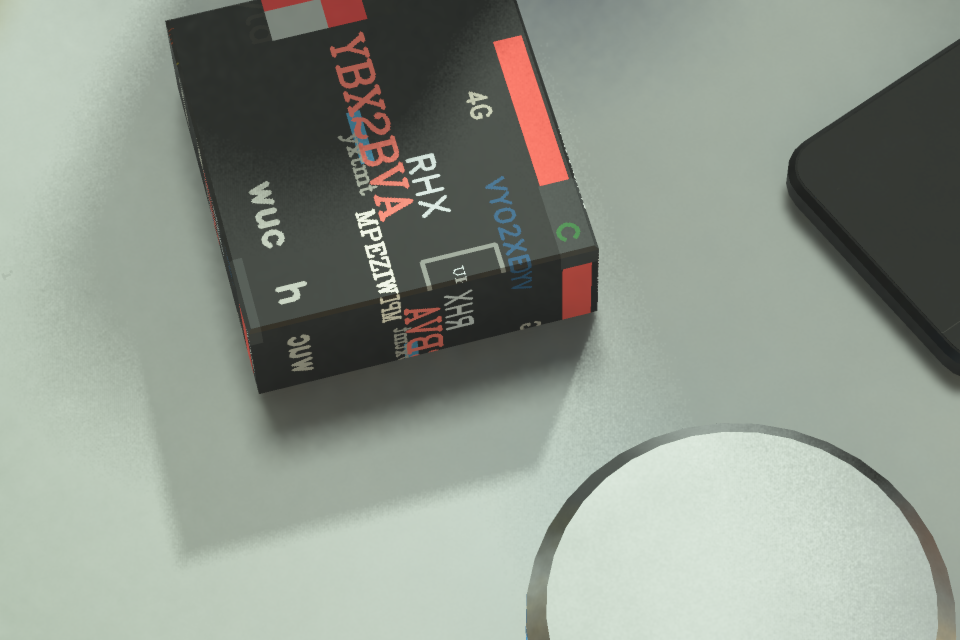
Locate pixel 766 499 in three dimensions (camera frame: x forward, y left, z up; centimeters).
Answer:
(62.7, -5.7, -3.6)

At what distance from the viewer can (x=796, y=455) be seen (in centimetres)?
63.2

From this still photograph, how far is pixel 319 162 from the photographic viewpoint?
67.4 centimetres

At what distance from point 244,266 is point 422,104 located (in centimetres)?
5.5

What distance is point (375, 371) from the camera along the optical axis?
68.2 cm

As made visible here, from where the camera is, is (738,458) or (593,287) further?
(593,287)

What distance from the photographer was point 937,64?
708mm

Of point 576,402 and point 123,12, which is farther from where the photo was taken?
point 123,12

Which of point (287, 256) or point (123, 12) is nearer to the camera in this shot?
point (287, 256)

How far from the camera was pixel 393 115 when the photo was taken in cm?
68.0

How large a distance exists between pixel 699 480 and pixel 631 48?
5.21 inches

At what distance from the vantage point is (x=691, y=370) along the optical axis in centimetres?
68.1

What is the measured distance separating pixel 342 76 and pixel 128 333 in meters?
0.073

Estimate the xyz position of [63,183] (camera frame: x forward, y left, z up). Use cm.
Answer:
(70.7, 9.4, 3.1)

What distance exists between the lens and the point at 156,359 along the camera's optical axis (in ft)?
2.246

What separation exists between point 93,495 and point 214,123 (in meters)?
0.085

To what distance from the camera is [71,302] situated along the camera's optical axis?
2.270 ft
